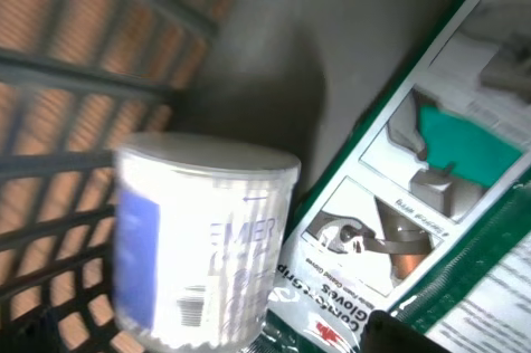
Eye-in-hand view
Prompt: How far are the tips of the gripper jaws from the barcode?
A) 5 inches
B) 3 inches
C) 1 inch
D) 2 inches
Response: D

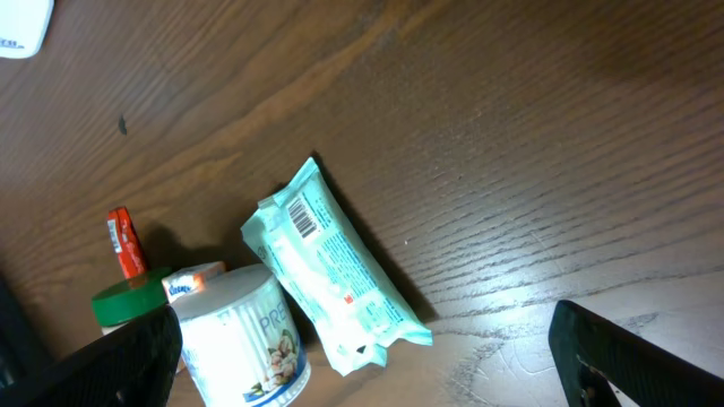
Prompt: How far are the tips of the gripper jaws from the barcode seen at [306, 225]?
A) 6 inches
B) 15 inches
C) 3 inches
D) 9 inches
Response: A

